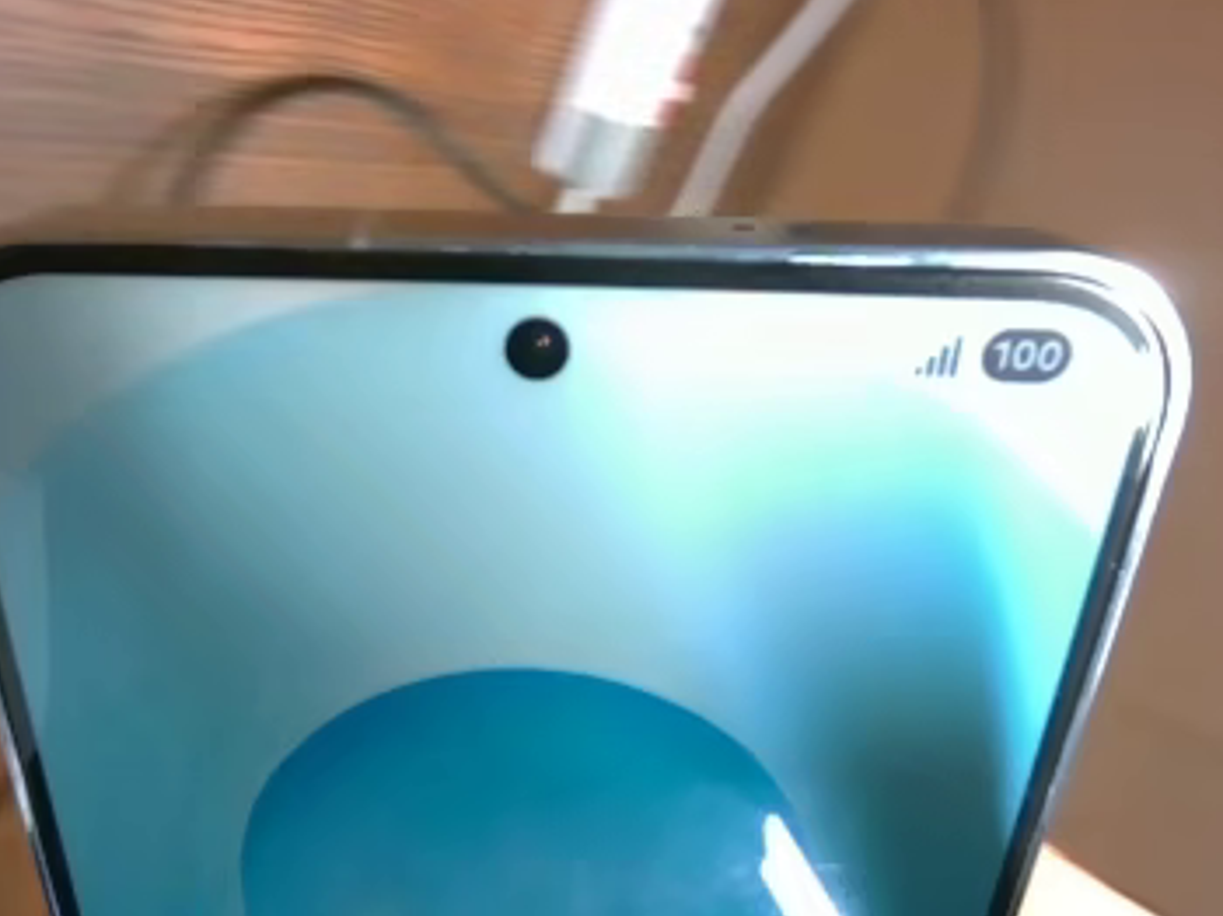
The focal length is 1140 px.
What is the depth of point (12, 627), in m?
0.075
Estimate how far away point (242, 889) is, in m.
0.085
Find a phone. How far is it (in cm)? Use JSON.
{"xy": [550, 554], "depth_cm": 7.3}
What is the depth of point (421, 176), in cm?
38.4
